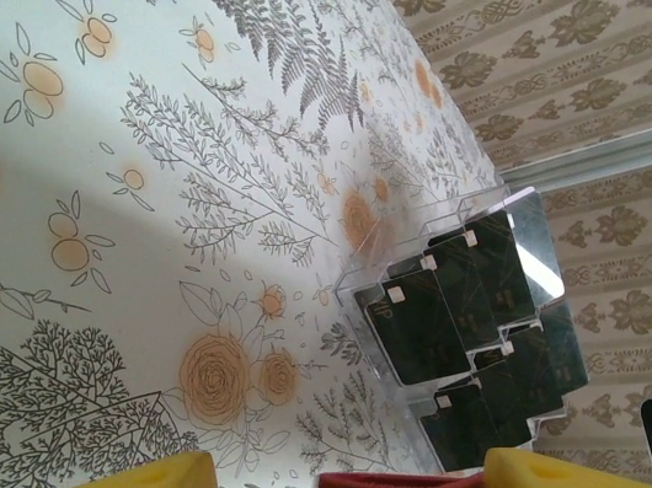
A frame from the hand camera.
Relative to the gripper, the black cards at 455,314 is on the right.
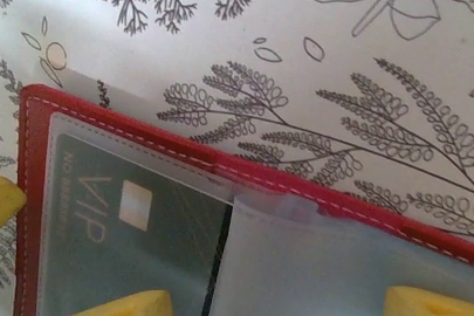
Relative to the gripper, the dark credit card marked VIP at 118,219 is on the left.
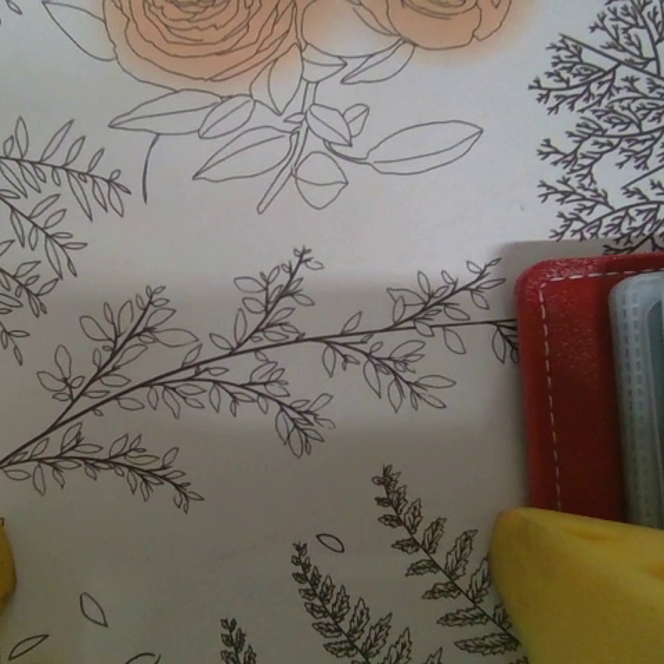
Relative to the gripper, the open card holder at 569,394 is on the right.
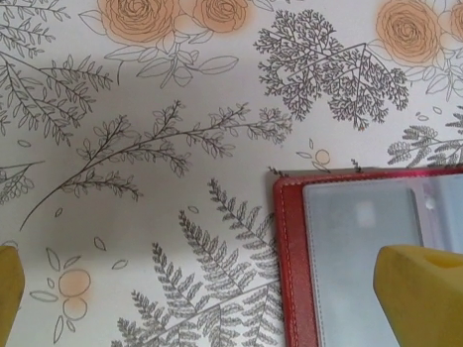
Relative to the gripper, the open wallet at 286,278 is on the right.
